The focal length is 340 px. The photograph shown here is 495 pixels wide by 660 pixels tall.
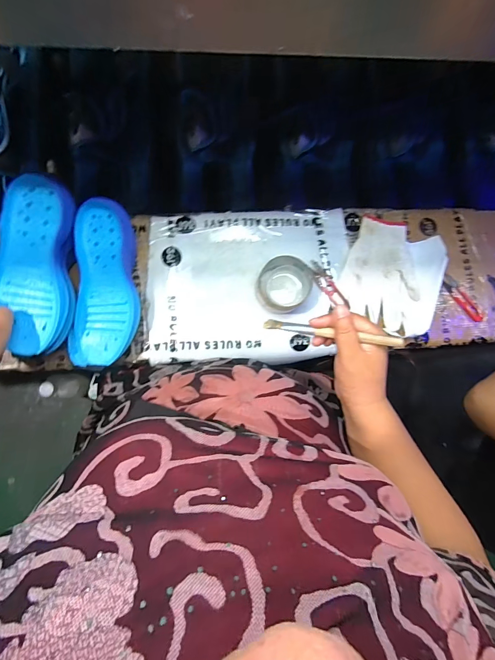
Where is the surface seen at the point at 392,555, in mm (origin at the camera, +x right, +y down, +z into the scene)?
(96, 149, 225)

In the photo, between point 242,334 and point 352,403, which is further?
point 242,334

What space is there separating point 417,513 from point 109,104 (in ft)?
2.454

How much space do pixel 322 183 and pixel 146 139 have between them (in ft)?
1.124

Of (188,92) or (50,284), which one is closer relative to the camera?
(50,284)

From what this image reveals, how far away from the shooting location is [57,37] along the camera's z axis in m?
0.480

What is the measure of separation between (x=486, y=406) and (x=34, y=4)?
0.831 m

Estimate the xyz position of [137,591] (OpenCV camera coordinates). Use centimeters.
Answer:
(-5.5, 13.0, 16.9)

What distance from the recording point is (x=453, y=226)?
62.6 centimetres

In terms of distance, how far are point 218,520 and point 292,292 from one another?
39.2 centimetres

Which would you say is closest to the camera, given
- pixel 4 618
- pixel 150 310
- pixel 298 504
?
pixel 4 618

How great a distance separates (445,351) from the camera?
68.5 centimetres

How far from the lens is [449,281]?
60.8 cm

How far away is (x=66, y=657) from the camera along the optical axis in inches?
5.62

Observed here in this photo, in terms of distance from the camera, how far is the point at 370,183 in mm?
682

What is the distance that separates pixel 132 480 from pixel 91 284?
35.6 centimetres

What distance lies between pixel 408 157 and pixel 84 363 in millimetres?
689

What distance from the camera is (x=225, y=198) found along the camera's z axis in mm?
632

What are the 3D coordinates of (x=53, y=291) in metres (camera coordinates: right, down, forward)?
(-0.267, -0.053, 0.467)

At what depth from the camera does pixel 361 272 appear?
583 mm

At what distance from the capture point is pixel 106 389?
21.75 inches

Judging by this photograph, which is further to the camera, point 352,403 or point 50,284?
point 50,284

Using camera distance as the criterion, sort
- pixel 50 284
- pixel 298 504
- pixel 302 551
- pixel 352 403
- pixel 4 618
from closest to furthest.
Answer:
pixel 4 618, pixel 302 551, pixel 298 504, pixel 352 403, pixel 50 284
